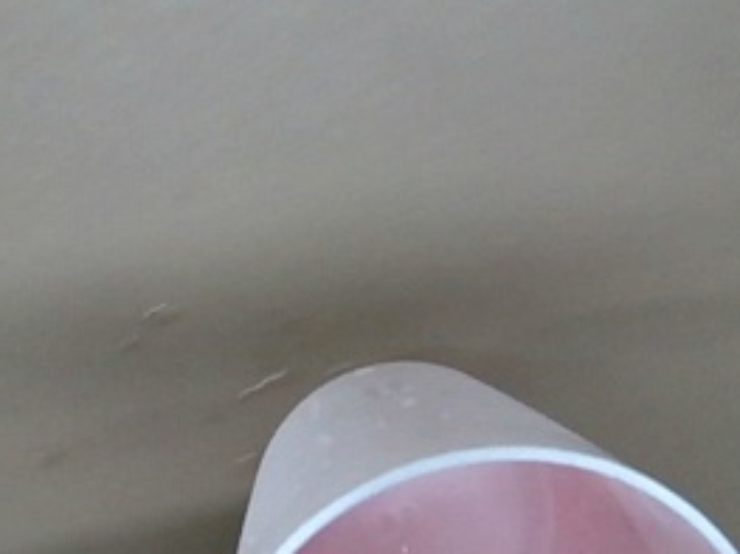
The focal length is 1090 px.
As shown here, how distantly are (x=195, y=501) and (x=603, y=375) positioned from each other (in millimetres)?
97

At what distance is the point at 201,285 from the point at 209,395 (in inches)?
0.99

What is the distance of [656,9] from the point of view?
23.9cm

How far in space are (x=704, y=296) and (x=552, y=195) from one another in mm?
42

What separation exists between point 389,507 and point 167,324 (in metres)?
0.06

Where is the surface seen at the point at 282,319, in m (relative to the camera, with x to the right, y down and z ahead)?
(-0.020, 0.009, 0.244)

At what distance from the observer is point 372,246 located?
24.3 centimetres

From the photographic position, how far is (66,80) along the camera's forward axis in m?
0.23

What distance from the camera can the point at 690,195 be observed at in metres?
0.25

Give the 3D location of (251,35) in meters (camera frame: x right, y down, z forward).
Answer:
(-0.026, -0.052, 0.233)

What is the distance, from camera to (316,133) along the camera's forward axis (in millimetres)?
238

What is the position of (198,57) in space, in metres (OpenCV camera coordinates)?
(-0.037, -0.048, 0.233)

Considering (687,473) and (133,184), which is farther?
(687,473)

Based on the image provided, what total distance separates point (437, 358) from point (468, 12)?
77 mm

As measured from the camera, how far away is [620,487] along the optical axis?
0.18 meters

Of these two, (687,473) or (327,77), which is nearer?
(327,77)

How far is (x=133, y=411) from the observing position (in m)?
0.24

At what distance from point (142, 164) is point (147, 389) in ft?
0.17

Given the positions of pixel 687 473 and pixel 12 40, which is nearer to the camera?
pixel 12 40

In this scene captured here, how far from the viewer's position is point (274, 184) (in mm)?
239

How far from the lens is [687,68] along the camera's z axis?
0.24 m
